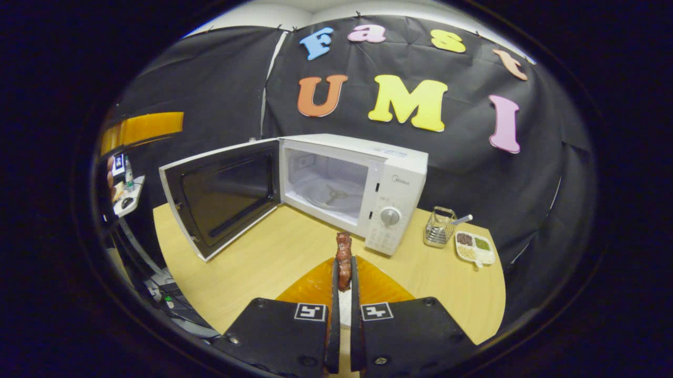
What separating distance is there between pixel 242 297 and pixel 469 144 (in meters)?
0.920

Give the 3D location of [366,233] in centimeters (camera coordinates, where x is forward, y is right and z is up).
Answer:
(42.6, 7.3, -12.3)

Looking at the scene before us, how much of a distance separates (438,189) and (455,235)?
0.898 feet

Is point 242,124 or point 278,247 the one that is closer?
point 278,247

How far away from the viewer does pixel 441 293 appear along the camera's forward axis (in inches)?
10.33

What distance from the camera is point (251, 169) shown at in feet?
1.356

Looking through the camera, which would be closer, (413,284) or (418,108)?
(413,284)

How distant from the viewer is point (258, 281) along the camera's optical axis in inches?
10.88

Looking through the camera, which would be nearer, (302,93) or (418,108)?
(418,108)

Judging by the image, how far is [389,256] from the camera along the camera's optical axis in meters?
0.388

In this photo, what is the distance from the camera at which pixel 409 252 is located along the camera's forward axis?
0.402 m

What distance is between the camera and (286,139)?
47.1 centimetres

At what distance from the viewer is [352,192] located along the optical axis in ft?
2.007

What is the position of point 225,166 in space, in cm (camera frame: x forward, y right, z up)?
(31.9, -26.3, 6.9)

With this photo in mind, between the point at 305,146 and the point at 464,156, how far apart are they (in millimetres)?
630

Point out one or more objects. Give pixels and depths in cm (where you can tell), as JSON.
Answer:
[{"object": "wire basket", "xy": [439, 227]}, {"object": "small divided dish", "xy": [475, 248], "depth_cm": 37.7}, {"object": "white microwave", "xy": [368, 178], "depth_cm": 37.0}]

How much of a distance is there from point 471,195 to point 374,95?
688mm

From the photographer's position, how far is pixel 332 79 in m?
0.700
